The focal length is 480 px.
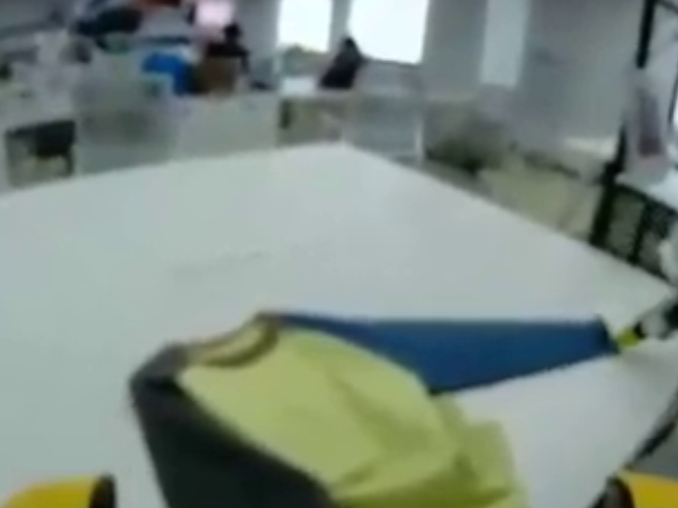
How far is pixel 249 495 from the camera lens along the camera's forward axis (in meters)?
0.31

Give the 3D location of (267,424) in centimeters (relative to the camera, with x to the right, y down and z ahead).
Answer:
(-6.5, 15.2, 40.5)

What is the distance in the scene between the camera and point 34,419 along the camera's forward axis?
36.9 cm

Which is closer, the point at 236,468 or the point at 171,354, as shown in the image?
the point at 236,468

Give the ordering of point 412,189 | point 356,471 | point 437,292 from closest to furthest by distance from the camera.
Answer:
point 356,471 < point 437,292 < point 412,189

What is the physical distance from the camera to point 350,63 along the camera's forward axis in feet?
11.58

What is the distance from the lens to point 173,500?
31.4cm

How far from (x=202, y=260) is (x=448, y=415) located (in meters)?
0.45

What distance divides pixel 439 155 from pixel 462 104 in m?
0.45

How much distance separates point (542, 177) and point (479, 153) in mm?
1149

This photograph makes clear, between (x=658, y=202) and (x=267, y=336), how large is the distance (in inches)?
31.63

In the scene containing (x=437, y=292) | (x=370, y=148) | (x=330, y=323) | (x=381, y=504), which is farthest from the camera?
(x=370, y=148)

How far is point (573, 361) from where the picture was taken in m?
0.53

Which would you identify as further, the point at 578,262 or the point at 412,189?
the point at 412,189

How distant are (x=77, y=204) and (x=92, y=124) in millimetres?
1096

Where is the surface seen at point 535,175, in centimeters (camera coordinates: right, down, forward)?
(193.9, -79.7, 439.9)

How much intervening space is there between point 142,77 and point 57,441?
172.8 cm

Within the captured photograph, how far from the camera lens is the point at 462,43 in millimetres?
4105

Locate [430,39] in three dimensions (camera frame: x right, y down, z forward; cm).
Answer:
(89.2, -215.8, 436.5)

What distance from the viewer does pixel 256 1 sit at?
19.482 feet

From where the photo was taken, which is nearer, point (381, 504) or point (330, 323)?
point (381, 504)

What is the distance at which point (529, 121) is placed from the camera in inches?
190.96

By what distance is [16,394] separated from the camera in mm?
392
